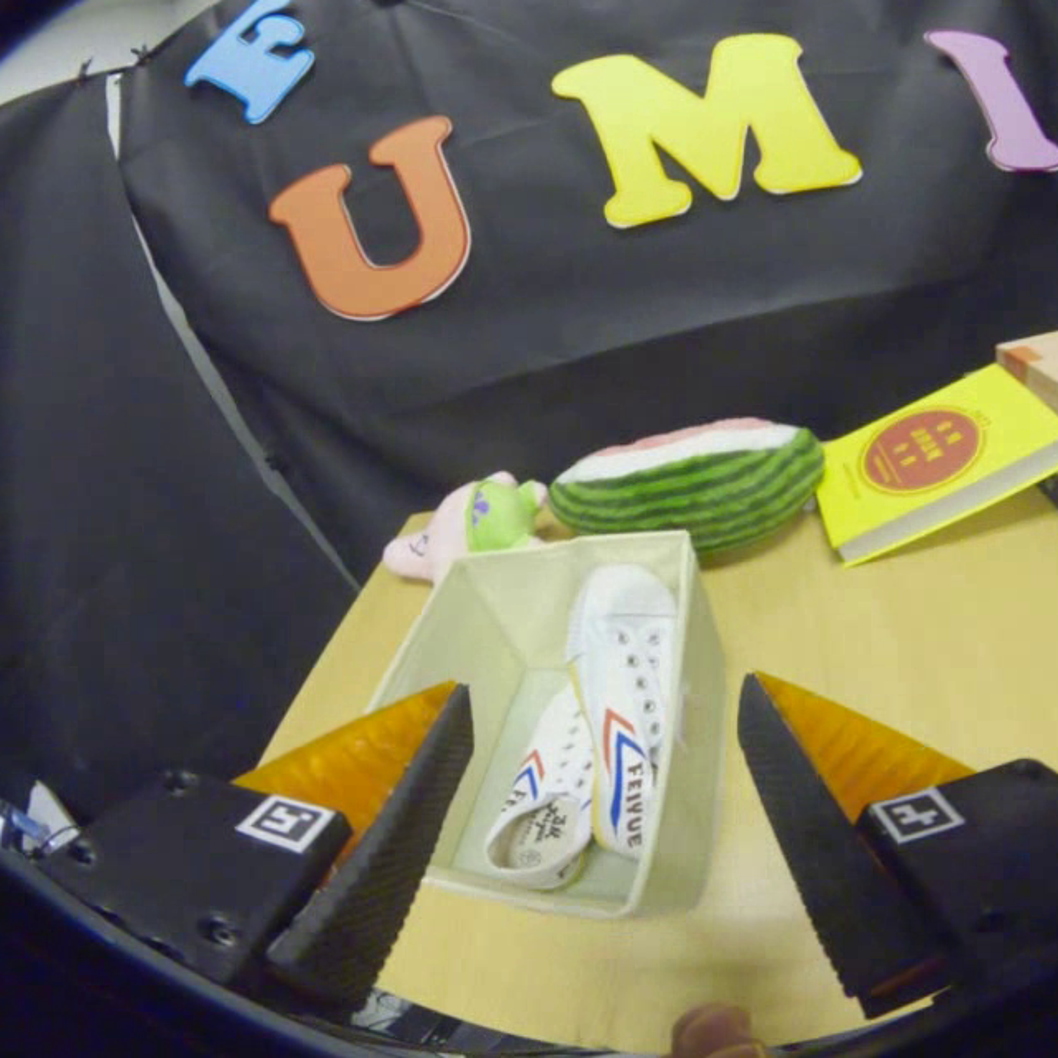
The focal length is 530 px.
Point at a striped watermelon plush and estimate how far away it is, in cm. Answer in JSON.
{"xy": [716, 480], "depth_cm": 50.2}
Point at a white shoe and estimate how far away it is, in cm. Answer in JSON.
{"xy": [620, 637], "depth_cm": 31.9}
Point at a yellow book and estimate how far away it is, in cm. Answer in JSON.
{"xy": [957, 450], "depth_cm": 45.5}
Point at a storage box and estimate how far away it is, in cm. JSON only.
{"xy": [488, 632], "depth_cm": 40.8}
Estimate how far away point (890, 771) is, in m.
0.083
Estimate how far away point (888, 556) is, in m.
0.487
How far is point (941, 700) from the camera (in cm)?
31.8
